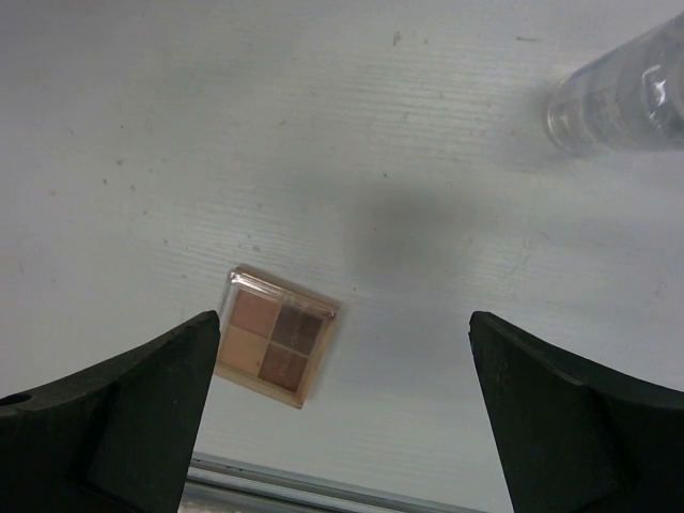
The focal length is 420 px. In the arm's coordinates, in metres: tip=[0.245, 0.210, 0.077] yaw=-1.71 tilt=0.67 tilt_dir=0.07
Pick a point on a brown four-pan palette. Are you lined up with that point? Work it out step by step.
Brown four-pan palette: at (276, 323)
Going straight down, the gripper lands at: (367, 271)
Offset right in the picture ≈ -0.053 m
Offset up in the picture ≈ -0.032 m
Picture right, in the arm's axes = (cos(yaw), sin(yaw)) = (cos(-1.71), sin(-1.71)) = (-0.139, -0.990)
Picture up, in the arm's axes = (-sin(yaw), cos(yaw)) = (0.990, -0.139)
Move = offset right · picture right + offset up · picture up = -0.053 · (-0.139, -0.990) + (-0.032) · (0.990, -0.139) = (-0.024, 0.057) m
Target = tip + move = (0.245, 0.210) + (-0.024, 0.057) = (0.221, 0.267) m
Length of the move = √((-0.024)² + 0.057²) = 0.062 m
Lined up (within 0.02 m)? 0.062 ≥ 0.02, so no
